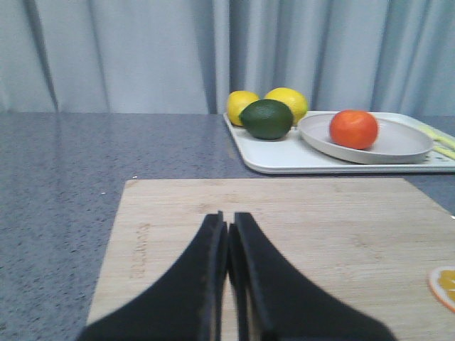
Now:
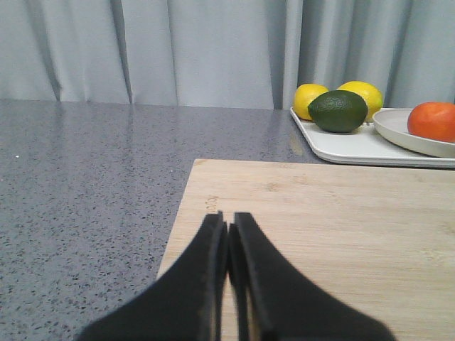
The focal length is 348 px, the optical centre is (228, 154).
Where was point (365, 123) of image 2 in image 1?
[293, 128]
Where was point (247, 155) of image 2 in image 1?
[182, 170]
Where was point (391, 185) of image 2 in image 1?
[312, 197]
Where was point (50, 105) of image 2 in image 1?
out of view
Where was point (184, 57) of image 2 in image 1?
[113, 63]
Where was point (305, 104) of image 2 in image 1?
[237, 112]
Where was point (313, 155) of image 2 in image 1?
[245, 167]
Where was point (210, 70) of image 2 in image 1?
[141, 76]
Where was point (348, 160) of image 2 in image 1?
[276, 171]
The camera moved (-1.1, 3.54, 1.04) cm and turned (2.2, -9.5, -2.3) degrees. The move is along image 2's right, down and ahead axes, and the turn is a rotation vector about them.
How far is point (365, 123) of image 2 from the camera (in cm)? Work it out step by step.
Match in image 1: (293, 128)
Lens distortion: small
With the camera's turn undone = (293, 128) rotated by (-2.2, 9.5, 2.3) degrees = (356, 144)
Parallax in y = 144 - 123 = 21 px
Pixels from centre = 144 - 154 = -10 px
Depth = (focal length * move down - pixels from centre * move ahead) / parallax = (348 * 3.54 - (-10) * 1.04) / 21 = (1231.92 - (-10.4)) / 21 = 1242.32 / 21 = 59.2 cm
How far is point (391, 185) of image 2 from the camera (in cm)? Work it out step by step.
Match in image 1: (312, 197)
Lens distortion: small
With the camera's turn undone = (312, 197) rotated by (-2.2, 9.5, 2.3) degrees = (375, 218)
Parallax in y = 218 - 185 = 33 px
Pixels from centre = 218 - 154 = 64 px
Depth = (focal length * move down - pixels from centre * move ahead) / parallax = (348 * 3.54 - 64 * 1.04) / 33 = (1231.92 - 66.56) / 33 = 1165.36 / 33 = 35.3 cm
